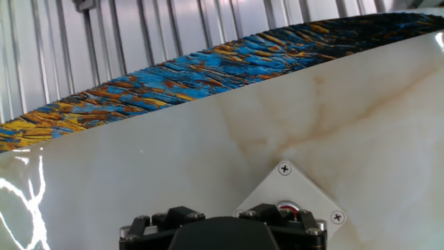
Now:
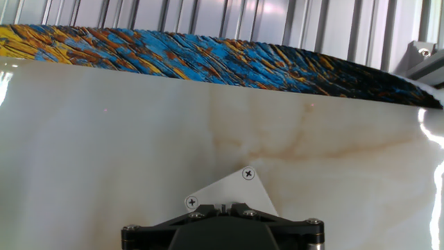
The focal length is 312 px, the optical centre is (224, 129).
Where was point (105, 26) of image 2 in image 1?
[101, 81]
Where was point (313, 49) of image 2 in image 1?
[301, 20]
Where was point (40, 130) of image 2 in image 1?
[82, 199]
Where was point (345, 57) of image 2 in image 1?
[337, 14]
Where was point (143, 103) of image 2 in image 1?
[162, 138]
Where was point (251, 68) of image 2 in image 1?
[248, 64]
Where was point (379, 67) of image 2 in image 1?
[374, 10]
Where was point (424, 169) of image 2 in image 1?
out of view
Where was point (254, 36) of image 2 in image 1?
[240, 32]
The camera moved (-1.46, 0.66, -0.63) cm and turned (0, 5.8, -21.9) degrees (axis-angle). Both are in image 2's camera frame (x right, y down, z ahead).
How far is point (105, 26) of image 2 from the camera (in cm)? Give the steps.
Match in image 1: (101, 81)
Lens distortion: small
With the camera's turn undone = (101, 81) rotated by (0, -5.8, 21.9) degrees = (92, 29)
Shift in x = 92 − 105 = -13 px
Pixels from centre = 92 − 224 = -132 px
Depth = (focal length × move right − pixels from centre × move ahead) ÷ shift = (312 × (-1.46) − (-132) × (-0.63)) ÷ (-13) = (-455.52 − 83.16) ÷ (-13) = -538.68 ÷ (-13) = 41.4 cm
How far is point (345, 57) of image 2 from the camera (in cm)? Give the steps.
Match in image 1: (337, 14)
Lens distortion: small
With the camera's turn undone = (337, 14) rotated by (0, -5.8, 21.9) degrees = (336, 61)
Shift in x = 336 − 345 = -9 px, too small to triangulate
Estimated depth ≈ 38.7 cm
